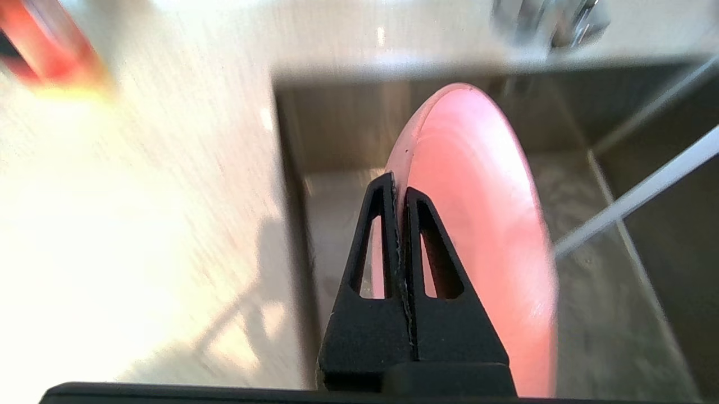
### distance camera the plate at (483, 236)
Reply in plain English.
Around 7.6 inches.

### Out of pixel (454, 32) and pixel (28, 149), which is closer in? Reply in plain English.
pixel (28, 149)

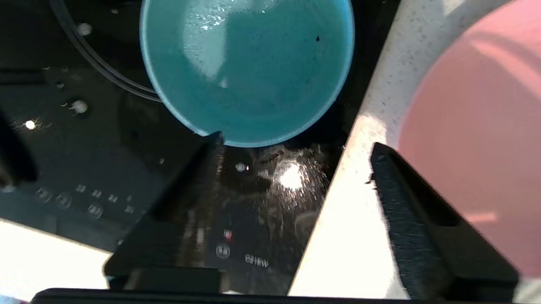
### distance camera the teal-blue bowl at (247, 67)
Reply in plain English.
Around 7.5 inches.

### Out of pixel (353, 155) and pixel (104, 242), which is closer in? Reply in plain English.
pixel (353, 155)

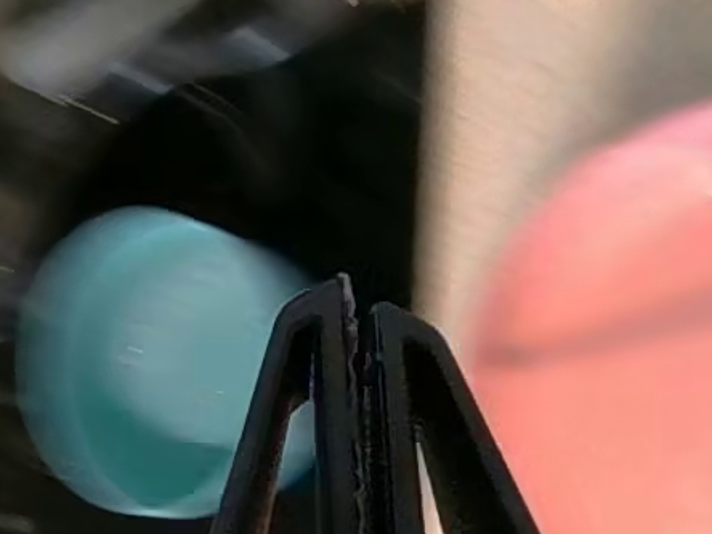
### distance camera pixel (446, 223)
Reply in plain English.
Around 15.2 inches.

